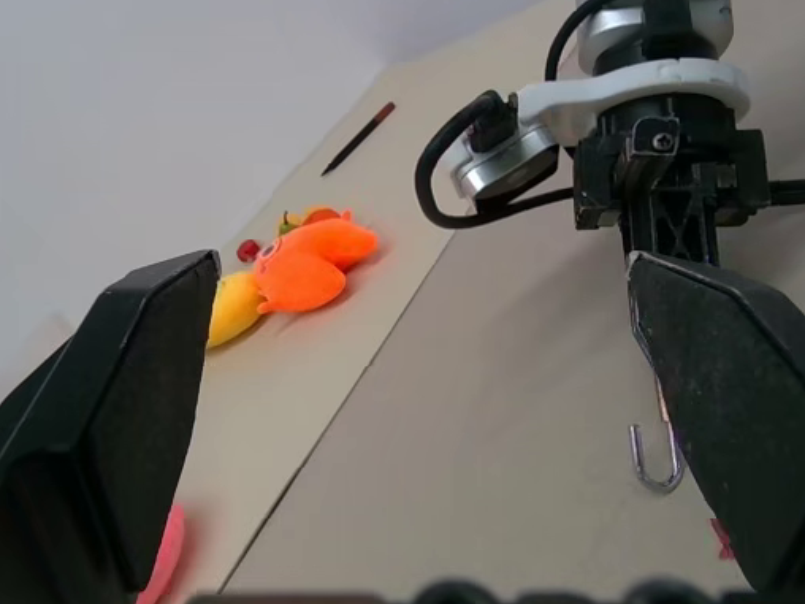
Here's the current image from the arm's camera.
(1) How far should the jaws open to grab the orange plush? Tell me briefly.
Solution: Just about 10.2 centimeters.
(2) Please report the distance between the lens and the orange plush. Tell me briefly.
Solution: 48.6 centimeters, roughly.
